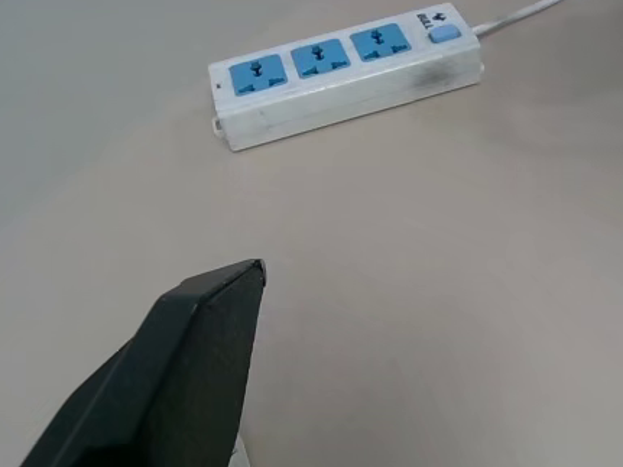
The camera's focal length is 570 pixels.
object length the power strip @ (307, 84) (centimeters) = 17.4
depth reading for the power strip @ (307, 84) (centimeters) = 36.4
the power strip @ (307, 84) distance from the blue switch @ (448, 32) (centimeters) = 10.1
